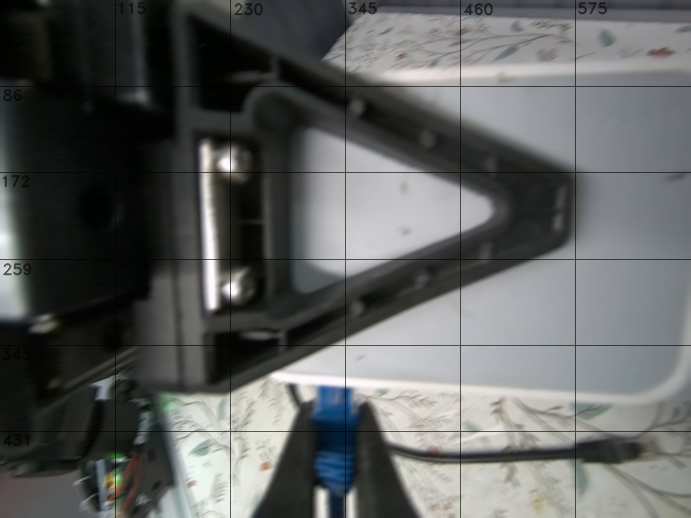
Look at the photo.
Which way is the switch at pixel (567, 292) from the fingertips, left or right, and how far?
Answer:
Around 5.2 centimetres to the right.
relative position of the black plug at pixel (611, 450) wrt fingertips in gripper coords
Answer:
Move the gripper 18.6 centimetres to the right, 11.2 centimetres down and 5.5 centimetres forward.
